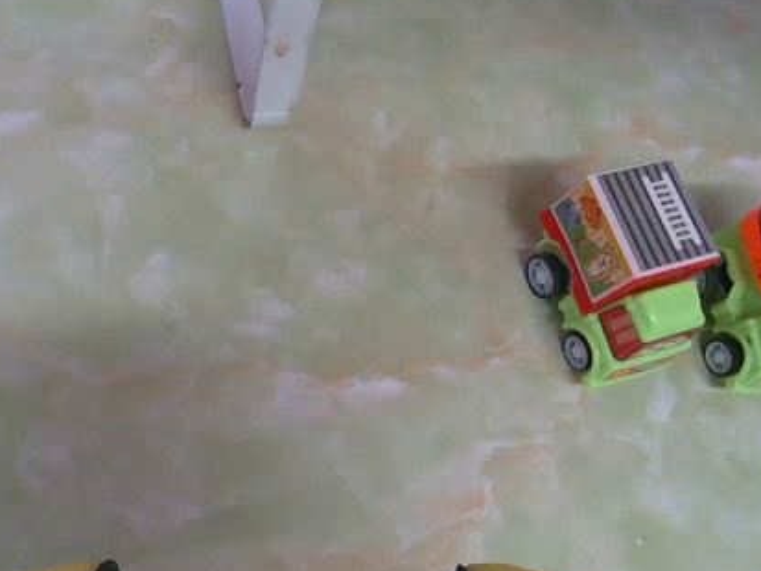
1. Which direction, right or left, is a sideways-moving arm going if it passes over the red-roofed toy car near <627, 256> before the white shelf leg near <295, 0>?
left
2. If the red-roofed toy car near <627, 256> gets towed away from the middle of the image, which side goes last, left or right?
left
